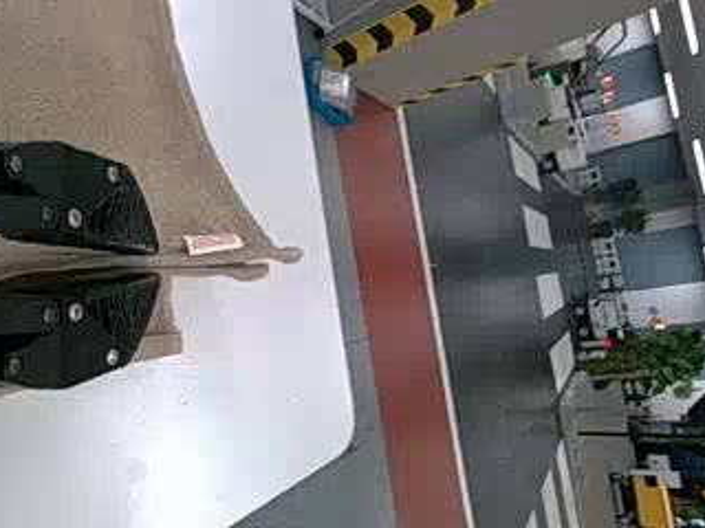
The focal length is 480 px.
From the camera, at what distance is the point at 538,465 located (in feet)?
15.308

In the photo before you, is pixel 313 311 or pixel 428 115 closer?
pixel 313 311

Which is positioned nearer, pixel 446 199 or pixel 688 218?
pixel 446 199

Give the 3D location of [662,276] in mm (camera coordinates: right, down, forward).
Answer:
(7708, 301, 12444)

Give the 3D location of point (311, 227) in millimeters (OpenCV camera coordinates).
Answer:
(-44, -38, 500)

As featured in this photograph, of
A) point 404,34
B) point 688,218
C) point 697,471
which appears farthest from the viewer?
point 688,218

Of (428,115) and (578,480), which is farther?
(578,480)

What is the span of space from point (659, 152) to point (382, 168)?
12.378 meters

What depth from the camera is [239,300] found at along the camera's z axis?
1.300 ft

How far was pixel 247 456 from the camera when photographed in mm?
376

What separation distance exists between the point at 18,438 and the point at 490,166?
547.7 centimetres

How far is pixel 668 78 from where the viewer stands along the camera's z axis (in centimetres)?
1205.0

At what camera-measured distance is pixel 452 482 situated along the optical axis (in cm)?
290.9

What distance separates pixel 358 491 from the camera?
204.7cm

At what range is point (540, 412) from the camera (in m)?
5.139

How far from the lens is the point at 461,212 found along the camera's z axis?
4.093 metres

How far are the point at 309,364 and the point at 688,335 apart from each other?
32.611 feet

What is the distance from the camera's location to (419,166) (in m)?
3.440

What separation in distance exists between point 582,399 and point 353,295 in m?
6.148

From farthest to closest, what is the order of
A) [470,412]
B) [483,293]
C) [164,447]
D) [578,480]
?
[578,480] → [483,293] → [470,412] → [164,447]

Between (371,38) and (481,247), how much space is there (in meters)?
2.580

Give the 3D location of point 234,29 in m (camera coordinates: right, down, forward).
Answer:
(-0.114, -0.226, 0.449)

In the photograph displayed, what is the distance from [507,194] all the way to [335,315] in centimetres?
565.2
